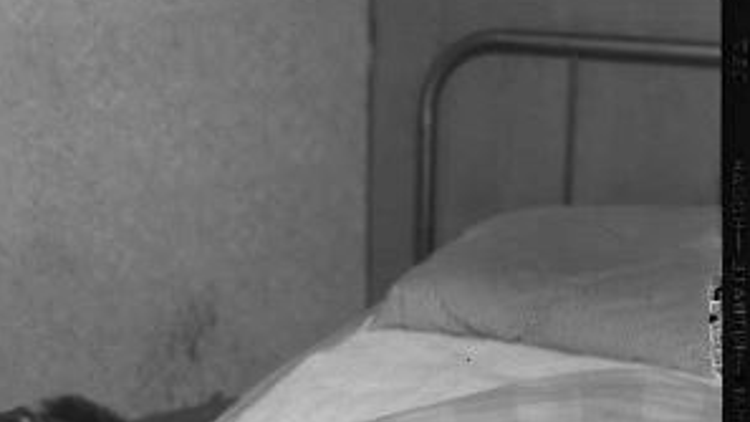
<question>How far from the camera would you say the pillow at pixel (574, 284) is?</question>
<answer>423.6 centimetres</answer>
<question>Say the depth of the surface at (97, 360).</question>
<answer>382.2 centimetres</answer>
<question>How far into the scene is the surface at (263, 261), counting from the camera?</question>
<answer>394.6 centimetres</answer>
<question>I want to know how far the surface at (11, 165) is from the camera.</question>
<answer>367.9 centimetres</answer>
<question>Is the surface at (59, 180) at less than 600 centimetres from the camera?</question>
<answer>yes</answer>
